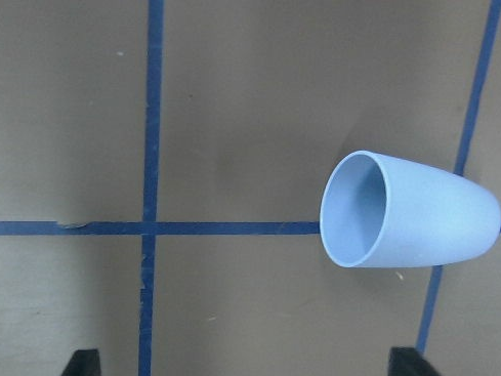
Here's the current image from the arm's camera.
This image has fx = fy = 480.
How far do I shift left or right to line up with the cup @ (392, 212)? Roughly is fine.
10 centimeters right

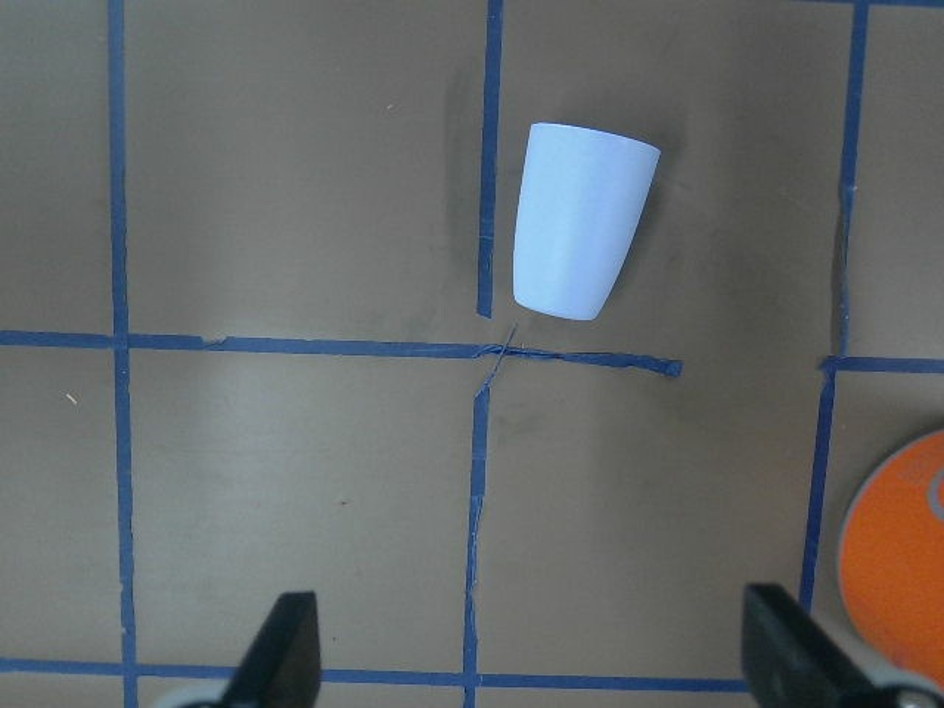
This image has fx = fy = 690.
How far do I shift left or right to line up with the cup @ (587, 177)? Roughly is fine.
5 centimeters right

